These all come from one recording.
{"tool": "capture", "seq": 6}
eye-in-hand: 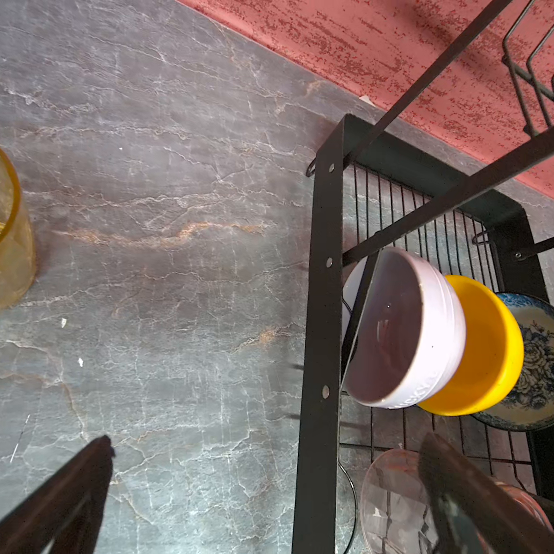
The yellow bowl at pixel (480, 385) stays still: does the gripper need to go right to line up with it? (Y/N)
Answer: Y
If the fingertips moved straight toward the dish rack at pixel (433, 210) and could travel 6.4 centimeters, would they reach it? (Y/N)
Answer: N
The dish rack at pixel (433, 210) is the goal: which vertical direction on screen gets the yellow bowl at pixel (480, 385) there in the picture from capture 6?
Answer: up
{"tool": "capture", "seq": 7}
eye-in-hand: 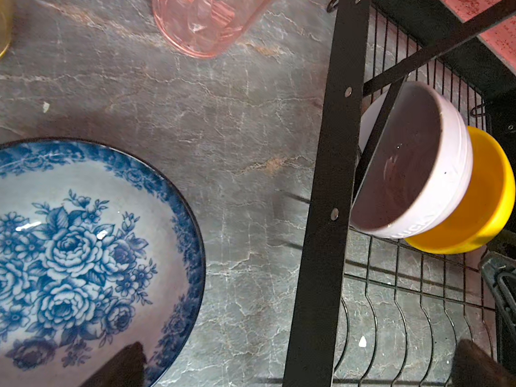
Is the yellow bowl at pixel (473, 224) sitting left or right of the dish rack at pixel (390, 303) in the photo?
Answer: right
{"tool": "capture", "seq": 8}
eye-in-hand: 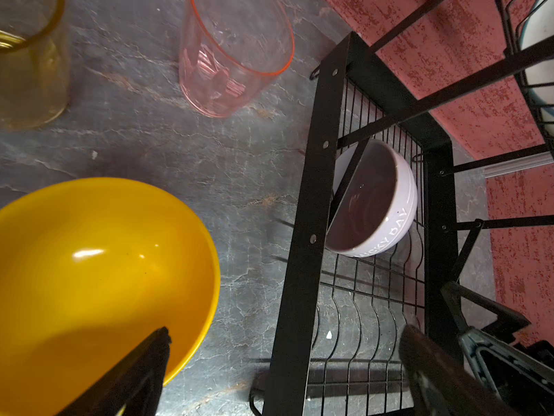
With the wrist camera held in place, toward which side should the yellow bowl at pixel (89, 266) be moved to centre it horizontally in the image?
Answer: right
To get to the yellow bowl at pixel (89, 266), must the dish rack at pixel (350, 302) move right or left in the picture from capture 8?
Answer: left
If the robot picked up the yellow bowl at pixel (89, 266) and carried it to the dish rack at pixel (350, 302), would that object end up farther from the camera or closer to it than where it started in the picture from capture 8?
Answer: farther
